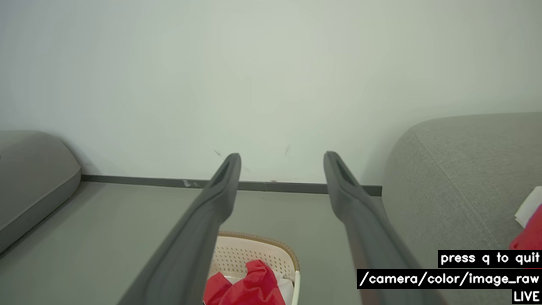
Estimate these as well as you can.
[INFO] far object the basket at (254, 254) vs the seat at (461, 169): basket
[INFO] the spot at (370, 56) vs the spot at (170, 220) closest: spot at (370, 56)
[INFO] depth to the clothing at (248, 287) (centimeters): 45.1
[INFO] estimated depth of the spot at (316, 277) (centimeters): 52.1
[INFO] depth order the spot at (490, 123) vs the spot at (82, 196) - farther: spot at (82, 196)
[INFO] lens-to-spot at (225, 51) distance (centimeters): 54.5
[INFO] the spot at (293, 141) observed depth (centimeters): 65.4
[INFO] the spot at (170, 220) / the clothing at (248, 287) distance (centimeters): 44.2
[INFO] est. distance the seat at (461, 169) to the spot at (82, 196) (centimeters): 135.7
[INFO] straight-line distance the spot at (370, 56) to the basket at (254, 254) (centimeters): 53.9
